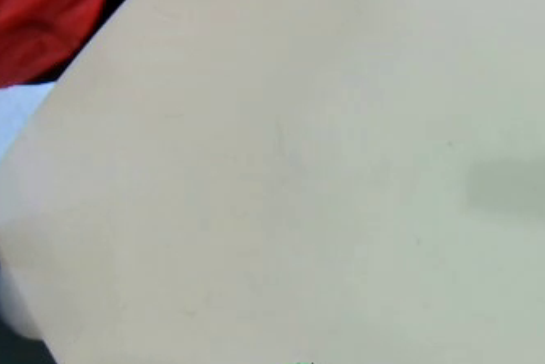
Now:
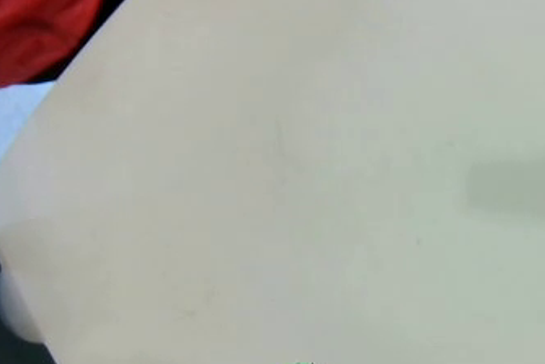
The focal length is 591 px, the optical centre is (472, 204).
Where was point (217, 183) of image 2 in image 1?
[218, 183]
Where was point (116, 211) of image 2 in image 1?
[117, 210]
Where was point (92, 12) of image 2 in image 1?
[94, 13]
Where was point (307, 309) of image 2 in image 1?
[307, 308]
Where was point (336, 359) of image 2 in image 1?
[336, 358]
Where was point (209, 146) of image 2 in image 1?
[210, 145]
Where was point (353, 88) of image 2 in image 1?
[353, 88]
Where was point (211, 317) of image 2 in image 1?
[211, 316]
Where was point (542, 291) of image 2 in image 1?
[542, 290]
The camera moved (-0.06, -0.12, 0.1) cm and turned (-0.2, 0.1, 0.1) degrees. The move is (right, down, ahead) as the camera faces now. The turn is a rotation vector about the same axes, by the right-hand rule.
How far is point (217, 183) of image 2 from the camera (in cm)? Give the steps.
Same point in image 1: (218, 183)
Lens distortion: too large to triangulate
Depth ≈ 36.1 cm
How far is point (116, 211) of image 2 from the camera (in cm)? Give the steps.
Same point in image 1: (117, 210)
Lens distortion: too large to triangulate
Depth ≈ 38.0 cm
